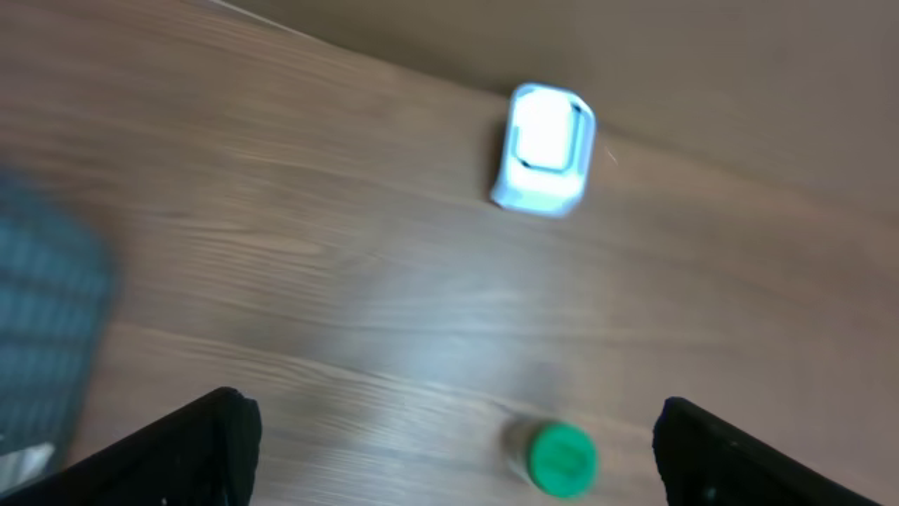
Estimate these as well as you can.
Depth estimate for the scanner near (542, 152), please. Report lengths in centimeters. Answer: 51.1cm
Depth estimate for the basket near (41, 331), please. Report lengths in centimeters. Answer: 33.0cm
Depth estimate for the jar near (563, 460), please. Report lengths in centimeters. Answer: 42.3cm
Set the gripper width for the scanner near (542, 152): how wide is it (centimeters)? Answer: 10.5cm
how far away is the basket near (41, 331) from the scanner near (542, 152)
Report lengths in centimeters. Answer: 47.3cm
